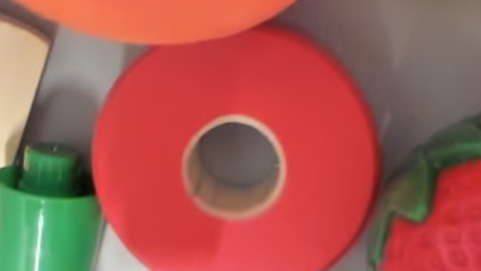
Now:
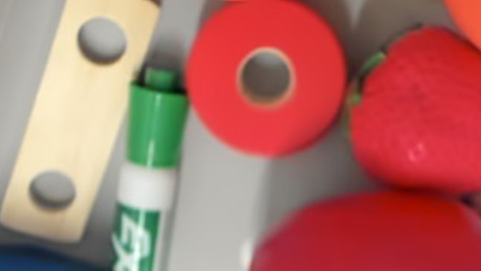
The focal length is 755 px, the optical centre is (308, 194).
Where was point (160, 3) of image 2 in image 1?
[51, 34]
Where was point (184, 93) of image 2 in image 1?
[91, 192]
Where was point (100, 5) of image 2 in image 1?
out of view
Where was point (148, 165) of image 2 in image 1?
out of view
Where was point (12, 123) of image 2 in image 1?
out of view
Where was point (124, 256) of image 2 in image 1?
out of view
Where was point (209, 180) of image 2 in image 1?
out of view
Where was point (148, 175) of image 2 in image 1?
out of view
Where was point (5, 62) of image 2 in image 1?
out of view
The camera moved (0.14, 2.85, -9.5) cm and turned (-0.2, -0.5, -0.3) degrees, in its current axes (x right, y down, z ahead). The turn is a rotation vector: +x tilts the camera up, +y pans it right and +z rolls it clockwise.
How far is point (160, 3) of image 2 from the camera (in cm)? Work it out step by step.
In image 1: (51, 34)
Lens distortion: small
With the camera's turn undone = (51, 34) rotated by (0.2, 0.5, 0.3) degrees = (59, 30)
Parallax in x = 59 − 160 = -101 px
Pixels from centre = 59 − 308 = -249 px
Depth = (focal length × move right − pixels from centre × move ahead) ÷ parallax = (755 × 0.14 − (-249) × (-9.5)) ÷ (-101) = (105.7 − 2365.5) ÷ (-101) = -2259.8 ÷ (-101) = 22.4 cm
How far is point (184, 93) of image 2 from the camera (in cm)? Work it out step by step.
In image 1: (91, 192)
Lens distortion: small
With the camera's turn undone = (91, 192) rotated by (0.2, 0.5, 0.3) degrees = (98, 188)
Parallax in y = 188 − 93 = 95 px
Pixels from centre = 188 − 194 = -6 px
Depth = (focal length × move down − pixels from centre × move ahead) ÷ parallax = (755 × 2.85 − (-6) × (-9.5)) ÷ 95 = (2151.75 − 57) ÷ 95 = 2094.75 ÷ 95 = 22.1 cm
